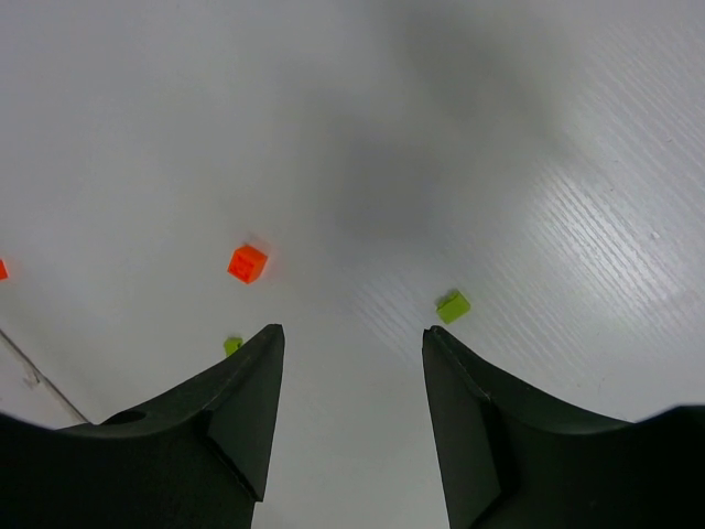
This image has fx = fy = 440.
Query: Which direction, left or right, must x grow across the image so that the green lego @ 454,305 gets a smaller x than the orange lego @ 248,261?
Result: left
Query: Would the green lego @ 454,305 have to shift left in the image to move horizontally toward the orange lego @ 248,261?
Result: yes
